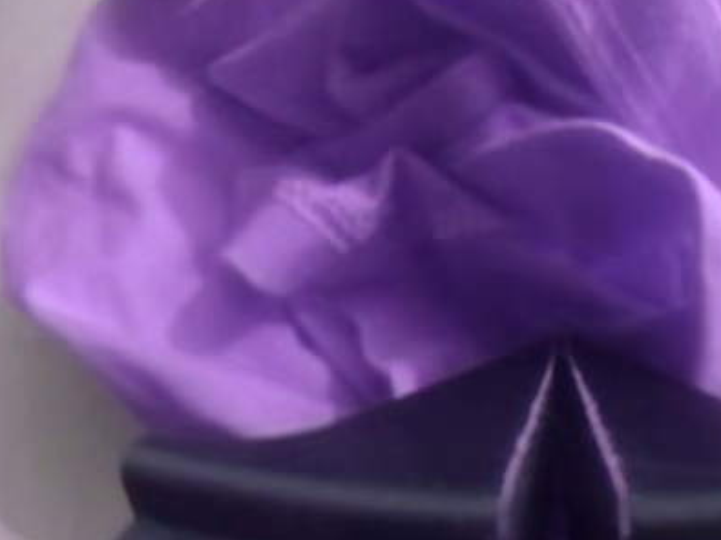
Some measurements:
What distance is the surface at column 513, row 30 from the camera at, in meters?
about 0.100 meters
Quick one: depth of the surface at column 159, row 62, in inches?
about 6.0 inches
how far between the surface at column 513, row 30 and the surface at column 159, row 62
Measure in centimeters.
about 9.7 centimeters
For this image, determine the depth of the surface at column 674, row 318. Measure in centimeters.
about 8.5 centimeters
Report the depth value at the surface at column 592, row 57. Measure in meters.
about 0.093 meters
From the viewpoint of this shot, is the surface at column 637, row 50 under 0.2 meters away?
yep
